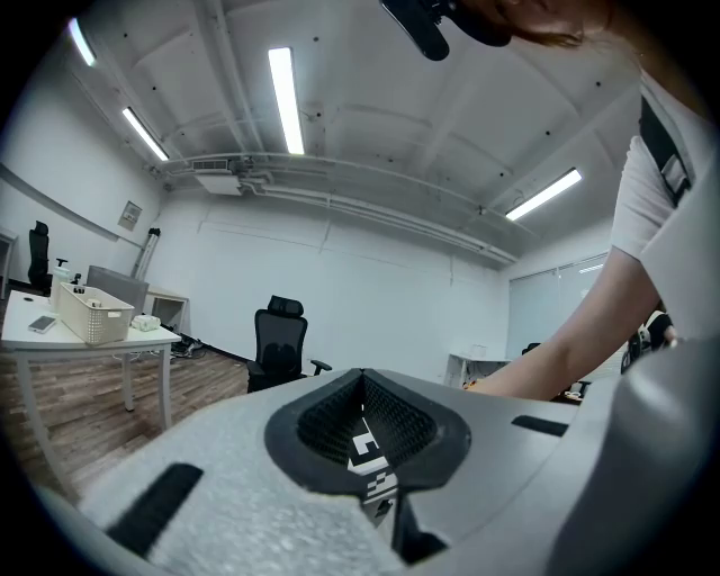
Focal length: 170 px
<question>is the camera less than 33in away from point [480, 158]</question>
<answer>no</answer>
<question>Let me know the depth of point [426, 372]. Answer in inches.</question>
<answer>102.7in</answer>
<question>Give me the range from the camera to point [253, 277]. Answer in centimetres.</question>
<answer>253.1cm</answer>
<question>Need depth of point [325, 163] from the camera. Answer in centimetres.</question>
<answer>250.3cm</answer>
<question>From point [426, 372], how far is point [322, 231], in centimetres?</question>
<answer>304.8cm</answer>
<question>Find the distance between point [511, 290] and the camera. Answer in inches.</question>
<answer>108.6in</answer>
